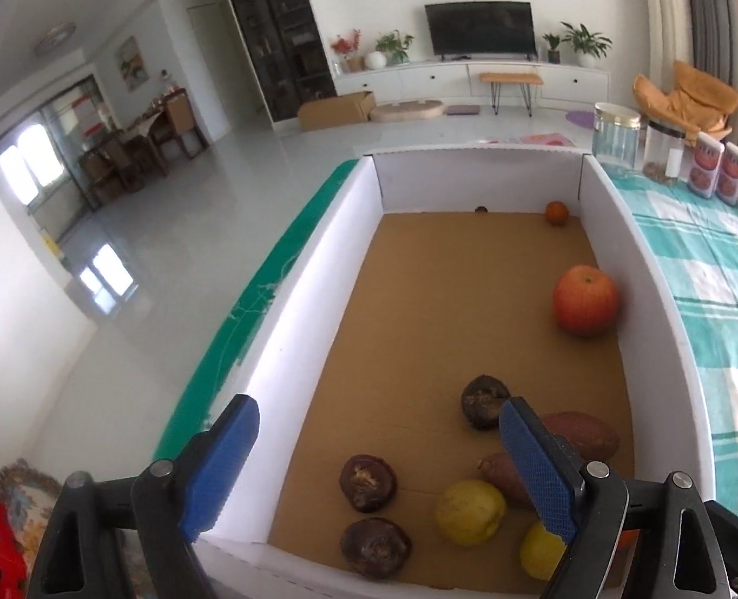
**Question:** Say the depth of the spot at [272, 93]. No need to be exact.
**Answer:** 2.76 m.

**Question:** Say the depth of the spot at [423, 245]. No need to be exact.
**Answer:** 0.41 m.

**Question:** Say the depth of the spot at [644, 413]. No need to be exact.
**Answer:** 0.18 m.

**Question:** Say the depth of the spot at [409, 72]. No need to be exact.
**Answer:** 2.29 m.

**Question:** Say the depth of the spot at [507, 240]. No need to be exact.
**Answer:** 0.39 m.

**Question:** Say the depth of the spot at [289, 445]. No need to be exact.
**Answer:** 0.26 m.

